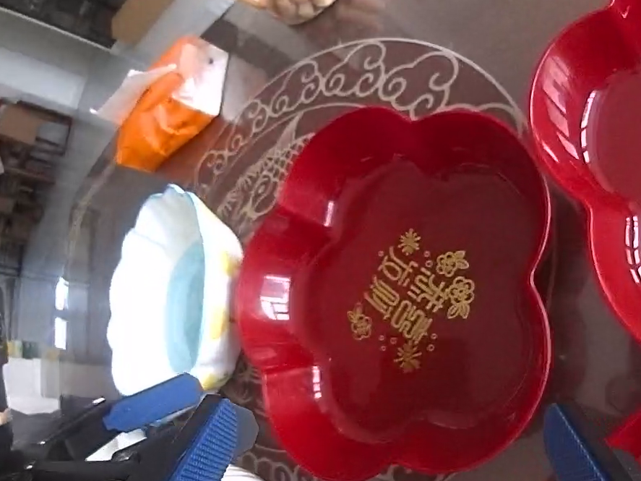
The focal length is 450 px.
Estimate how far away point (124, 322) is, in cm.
33.4
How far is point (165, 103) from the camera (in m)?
0.343
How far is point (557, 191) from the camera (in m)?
0.177
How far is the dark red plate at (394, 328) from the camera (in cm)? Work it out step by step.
Physical size ≈ 15.5 cm
Opposite edges: (392, 111), (392, 464)
Size in pixels = 464 − 111 = 353 px
Depth = focal length × physical size ÷ size in pixels = 450 × 15.5 ÷ 353 = 19.8 cm
